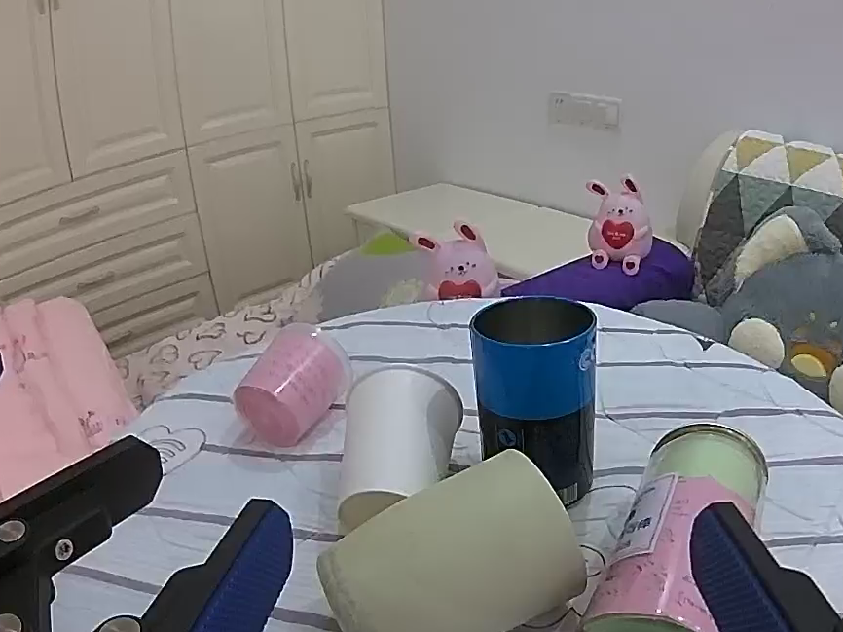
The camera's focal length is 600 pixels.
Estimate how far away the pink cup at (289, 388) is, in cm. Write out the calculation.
Actual size: about 8.3 cm
Edge pixels: (255, 431), (330, 337)
Size in the image = sqrt((330 - 255)^2 + (431 - 337)^2) = 120 px
Depth = focal length * actual size / size in the image = 600 * 8.3 / 120 = 41.5 cm
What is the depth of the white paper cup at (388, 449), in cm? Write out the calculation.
Actual size: about 5.8 cm
Edge pixels: (344, 445), (450, 455)
Size in the image = sqrt((450 - 344)^2 + (455 - 445)^2) = 106 px
Depth = focal length * actual size / size in the image = 600 * 5.8 / 106 = 32.8 cm
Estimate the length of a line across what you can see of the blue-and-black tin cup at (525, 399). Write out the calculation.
Actual size: about 6.1 cm
Edge pixels: (477, 399), (593, 401)
Size in the image = sqrt((593 - 477)^2 + (401 - 399)^2) = 116 px
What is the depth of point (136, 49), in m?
1.435
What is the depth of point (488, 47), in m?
1.619
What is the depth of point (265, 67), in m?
1.746
